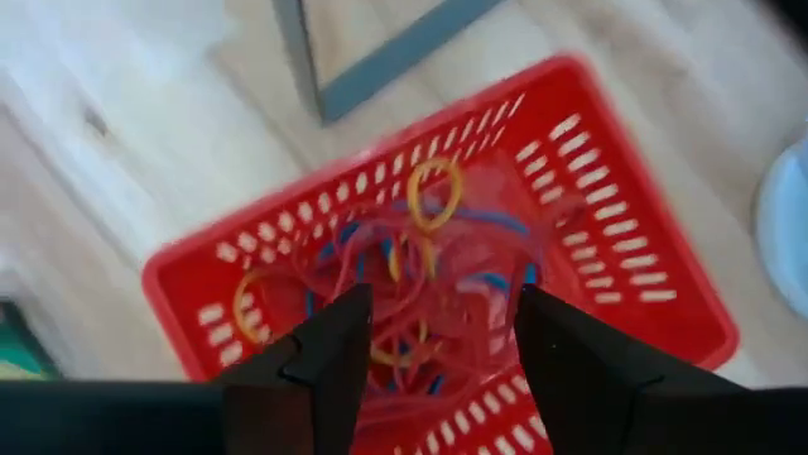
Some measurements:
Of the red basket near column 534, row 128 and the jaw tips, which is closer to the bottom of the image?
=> the jaw tips
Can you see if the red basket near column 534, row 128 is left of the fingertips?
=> no
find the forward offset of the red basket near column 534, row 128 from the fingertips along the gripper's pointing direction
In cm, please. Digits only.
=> 7.2
